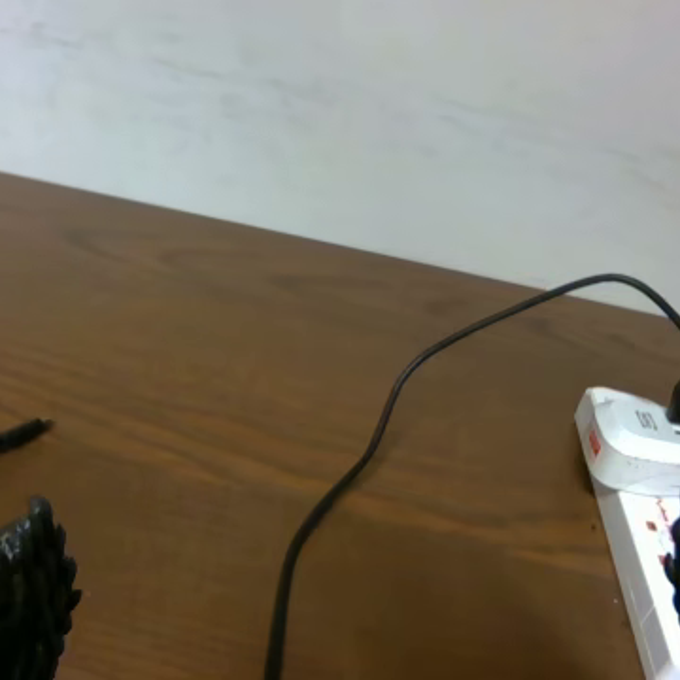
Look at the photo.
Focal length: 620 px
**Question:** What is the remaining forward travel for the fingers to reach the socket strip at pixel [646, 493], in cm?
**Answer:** Around 19.6 centimeters.

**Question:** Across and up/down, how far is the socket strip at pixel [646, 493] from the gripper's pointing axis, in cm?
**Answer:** Right 15.6 centimeters and down 14.4 centimeters.

